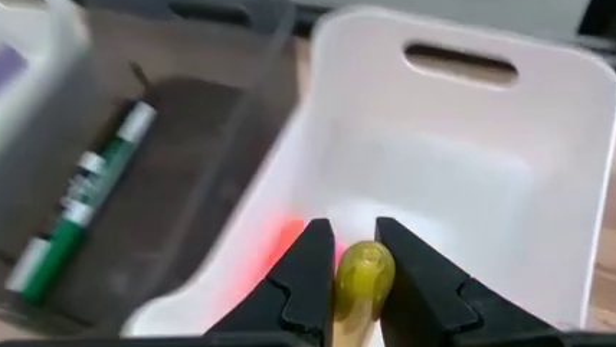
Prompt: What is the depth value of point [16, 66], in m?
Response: 0.368 metres

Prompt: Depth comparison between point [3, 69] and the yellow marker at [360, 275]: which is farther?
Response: Point [3, 69]

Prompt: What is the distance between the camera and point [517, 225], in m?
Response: 0.240 metres

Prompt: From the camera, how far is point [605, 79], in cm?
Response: 18.8 centimetres

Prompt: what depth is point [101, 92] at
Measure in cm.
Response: 31.5 centimetres

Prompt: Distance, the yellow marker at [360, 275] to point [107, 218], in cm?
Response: 23.5 centimetres

